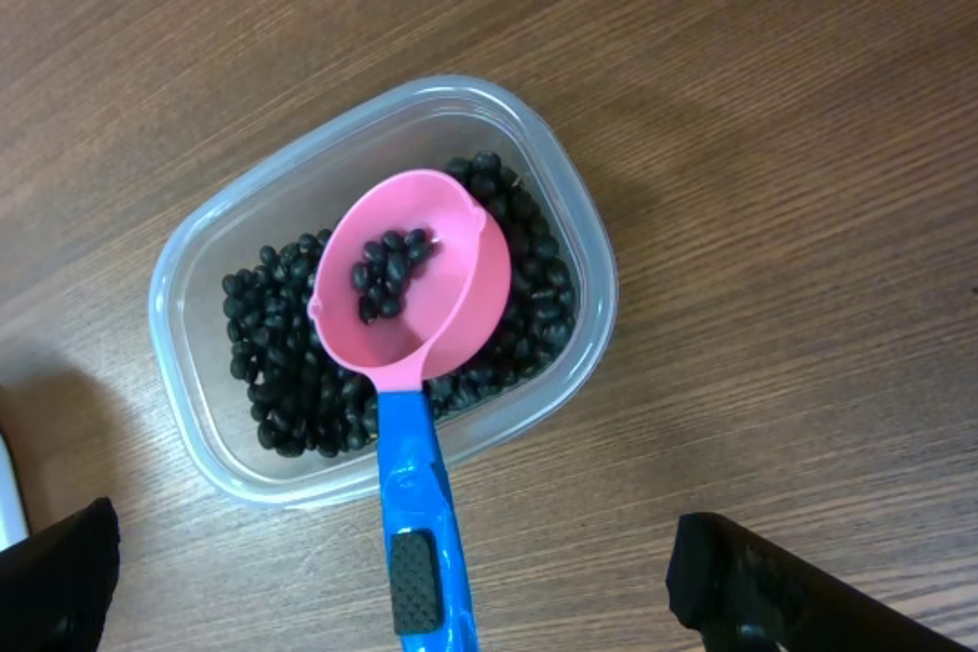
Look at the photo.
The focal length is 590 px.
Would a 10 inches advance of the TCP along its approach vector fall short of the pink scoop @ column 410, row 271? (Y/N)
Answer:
N
